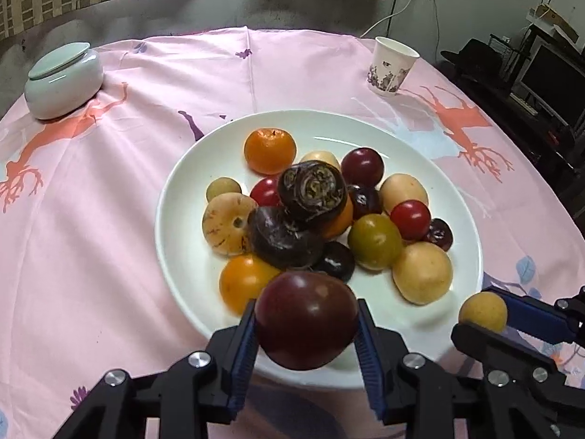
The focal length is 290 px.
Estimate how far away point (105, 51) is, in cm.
40.1
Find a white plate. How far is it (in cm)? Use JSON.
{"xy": [179, 197], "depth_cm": 19.8}
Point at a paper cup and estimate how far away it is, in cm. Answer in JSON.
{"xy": [391, 66], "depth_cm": 36.2}
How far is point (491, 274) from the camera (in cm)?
23.4
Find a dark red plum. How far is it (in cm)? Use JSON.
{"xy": [306, 319], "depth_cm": 9.3}
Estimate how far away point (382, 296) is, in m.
0.202
